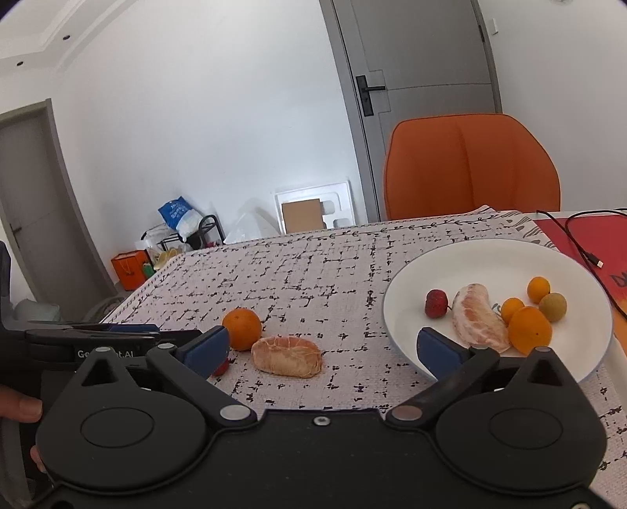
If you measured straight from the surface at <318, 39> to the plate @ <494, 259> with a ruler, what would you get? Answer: Between the surface at <318, 39> and the plate @ <494, 259>, the distance is 62.7in.
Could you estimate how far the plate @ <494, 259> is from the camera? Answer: The estimated depth of the plate @ <494, 259> from the camera is 10.6in.
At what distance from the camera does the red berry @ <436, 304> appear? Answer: The depth at the red berry @ <436, 304> is 9.4in.
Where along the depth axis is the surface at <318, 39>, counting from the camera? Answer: The surface at <318, 39> sits 50.6in from the camera.
